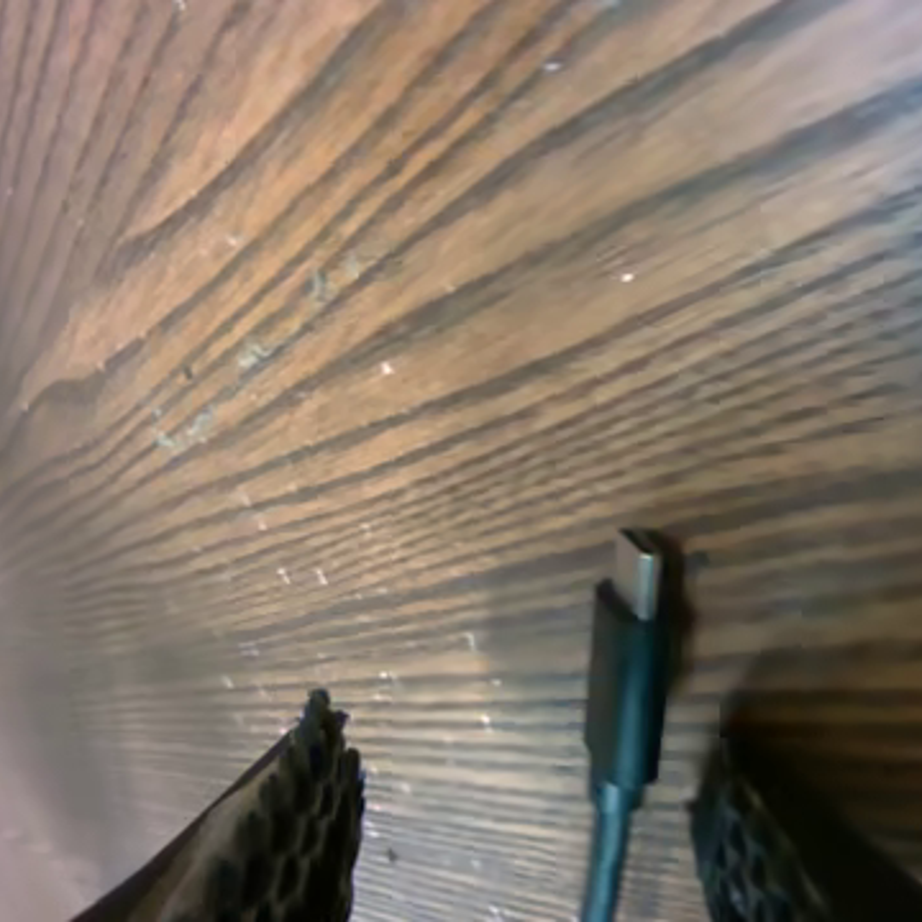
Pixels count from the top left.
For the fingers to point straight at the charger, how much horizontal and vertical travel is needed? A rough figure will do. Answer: Right: 1 centimetre / up: 1 centimetre.
